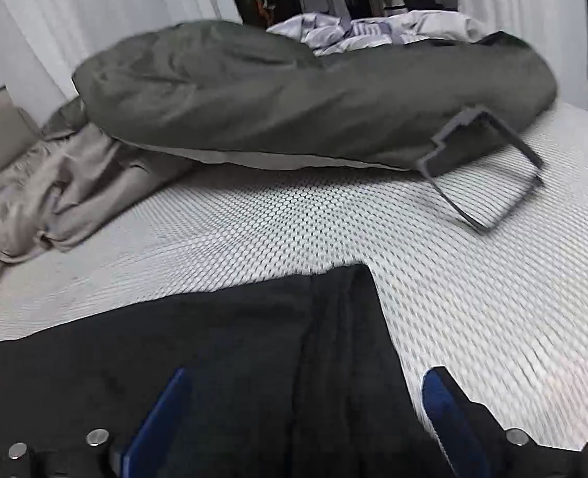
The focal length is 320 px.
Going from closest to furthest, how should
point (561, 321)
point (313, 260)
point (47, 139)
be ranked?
point (561, 321) → point (313, 260) → point (47, 139)

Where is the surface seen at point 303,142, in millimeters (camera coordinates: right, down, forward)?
(13, -136, 430)

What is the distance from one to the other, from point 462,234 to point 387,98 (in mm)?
208

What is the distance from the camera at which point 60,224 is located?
588 mm

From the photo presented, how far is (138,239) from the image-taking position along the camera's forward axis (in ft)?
1.66

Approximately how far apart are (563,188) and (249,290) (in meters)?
0.42

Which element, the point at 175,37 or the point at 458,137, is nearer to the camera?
the point at 458,137

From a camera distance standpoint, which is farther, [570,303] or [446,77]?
[446,77]

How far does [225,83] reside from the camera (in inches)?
17.21

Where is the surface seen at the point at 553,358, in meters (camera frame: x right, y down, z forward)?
(0.213, 0.090, 0.179)

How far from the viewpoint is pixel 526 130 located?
427 mm

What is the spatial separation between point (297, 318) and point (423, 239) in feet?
0.51

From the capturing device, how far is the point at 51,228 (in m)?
0.60

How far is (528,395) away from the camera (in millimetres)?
167

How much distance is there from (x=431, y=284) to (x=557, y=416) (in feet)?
0.55

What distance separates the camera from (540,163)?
0.955 feet

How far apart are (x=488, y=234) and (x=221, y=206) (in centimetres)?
38.3

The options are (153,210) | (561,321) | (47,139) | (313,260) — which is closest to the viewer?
(561,321)

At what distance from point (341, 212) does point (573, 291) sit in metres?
0.28

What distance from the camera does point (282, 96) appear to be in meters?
0.40

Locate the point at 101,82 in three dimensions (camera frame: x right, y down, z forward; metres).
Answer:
(-0.438, -0.374, 0.561)

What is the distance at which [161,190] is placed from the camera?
25.08 inches
